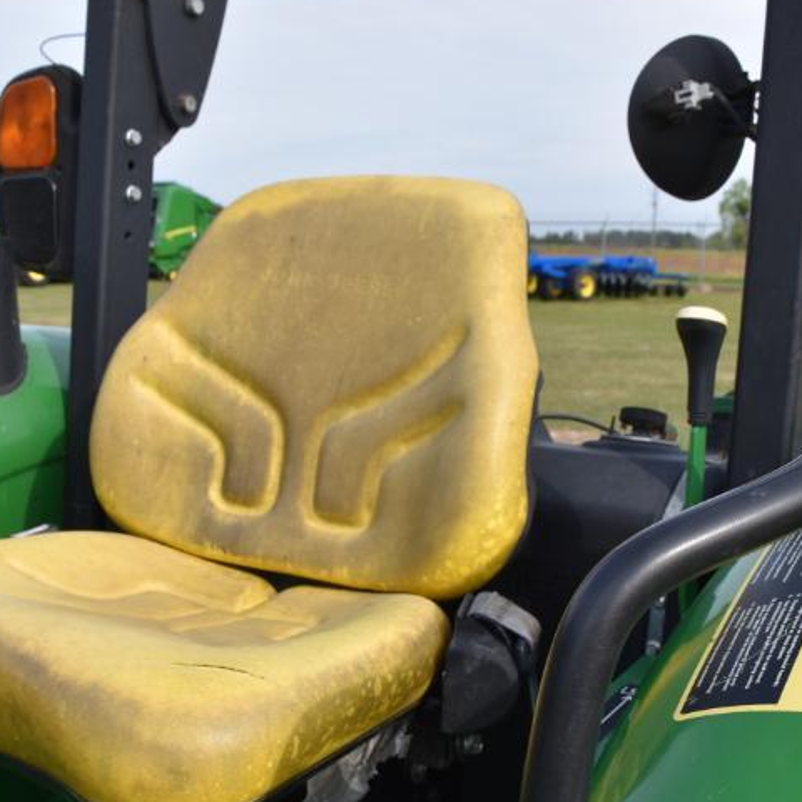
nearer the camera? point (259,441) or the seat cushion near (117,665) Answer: The seat cushion near (117,665).
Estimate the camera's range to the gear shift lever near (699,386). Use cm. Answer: 137.7 centimetres.
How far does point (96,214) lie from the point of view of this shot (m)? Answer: 1.769 metres.
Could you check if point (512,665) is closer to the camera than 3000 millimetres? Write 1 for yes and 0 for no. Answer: 1
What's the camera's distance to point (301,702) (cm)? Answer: 127.1 centimetres.
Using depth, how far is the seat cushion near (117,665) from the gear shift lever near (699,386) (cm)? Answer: 48.2 centimetres.
